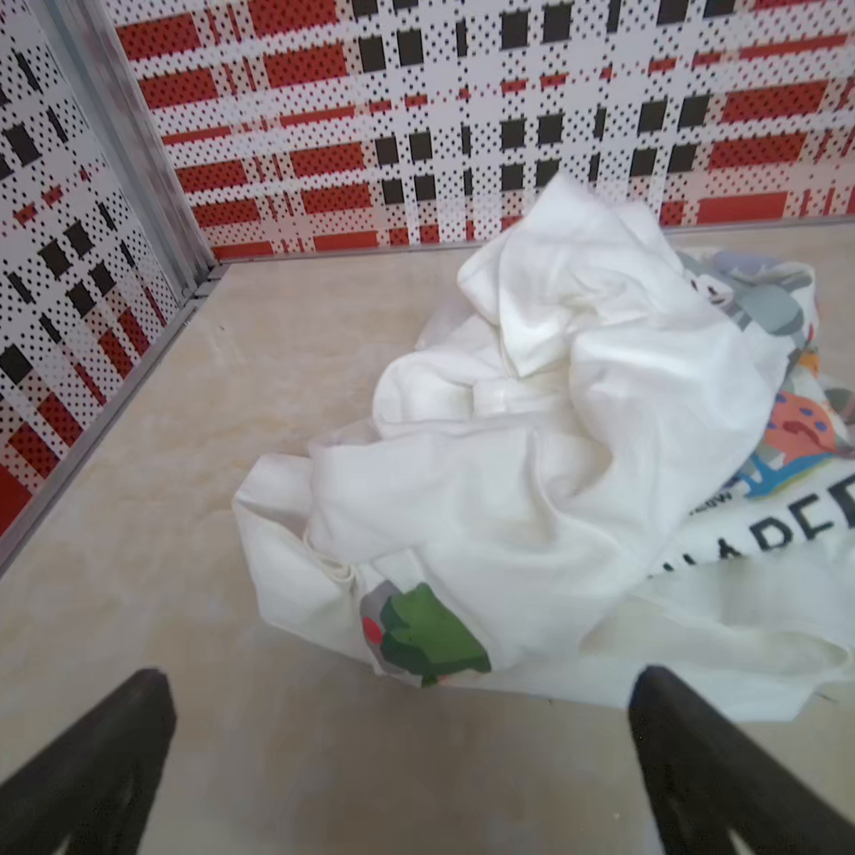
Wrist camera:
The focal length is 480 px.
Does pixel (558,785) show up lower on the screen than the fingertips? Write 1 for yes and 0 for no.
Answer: 1.
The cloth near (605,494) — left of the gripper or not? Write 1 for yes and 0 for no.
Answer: 0
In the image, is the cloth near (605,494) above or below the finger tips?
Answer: Above.
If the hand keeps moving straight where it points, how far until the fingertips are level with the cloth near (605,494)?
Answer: Approximately 5.7 centimetres.
